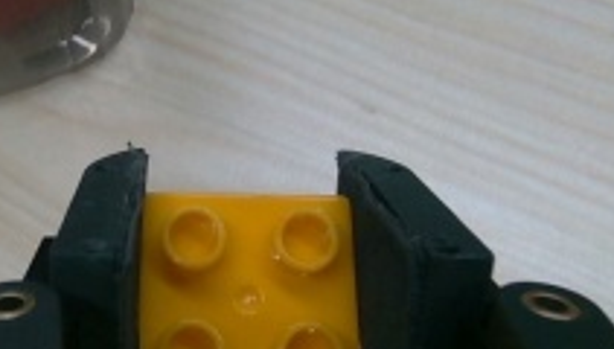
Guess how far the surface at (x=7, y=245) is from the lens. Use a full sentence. The range from the camera to the surface at (x=7, y=245) is 6.4 inches.
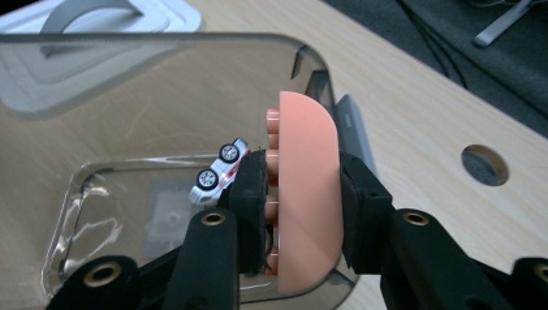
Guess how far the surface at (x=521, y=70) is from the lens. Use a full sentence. The range from the camera to the surface at (x=521, y=70) is 50.4 inches.
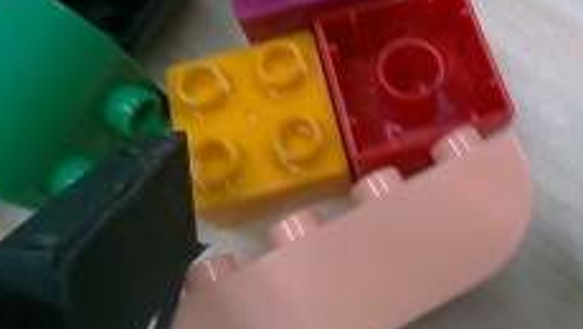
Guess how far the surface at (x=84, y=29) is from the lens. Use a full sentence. The range from the camera to the surface at (x=84, y=29) is 3.9 inches.
